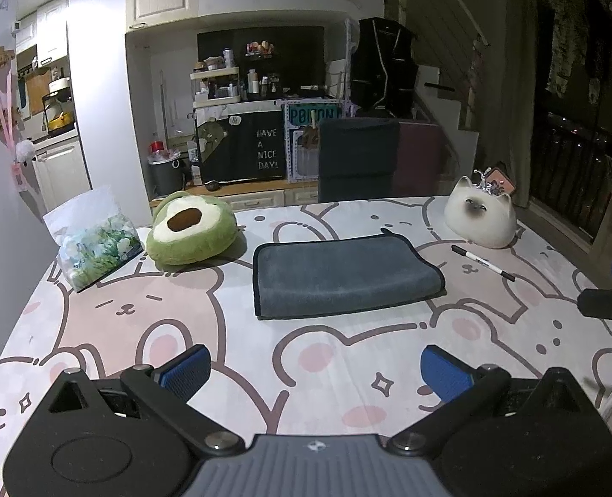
How much farther away does the white cat figurine at pixel x=481, y=218 sit than the tabletop at pixel x=146, y=329? (Unit: cm)

16.7 centimetres

Can you tell how far point x=120, y=217 is from the camera? (Unit: cm)

59.2 centimetres

Work out how far the floral packet at pixel x=97, y=246 is from the camera's viewpoint. (Unit: cm)

53.8 centimetres

How far is it from the grey towel at pixel x=344, y=276 over to the black-and-white marker at pixel x=483, y=263? (Unit: cm)

29.5 centimetres

What's the distance between the avocado plush at pixel x=193, y=229 and the tabletop at pixel x=146, y=329? (Unit: cm)

19.1 centimetres

